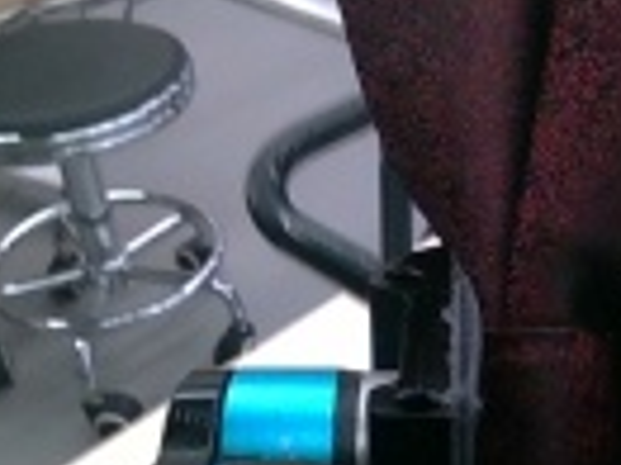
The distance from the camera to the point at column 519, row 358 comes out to 9 centimetres.
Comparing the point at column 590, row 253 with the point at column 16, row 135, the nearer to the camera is the point at column 590, row 253.
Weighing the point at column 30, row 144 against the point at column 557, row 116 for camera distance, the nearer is the point at column 557, row 116.
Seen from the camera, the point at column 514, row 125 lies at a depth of 9 centimetres.
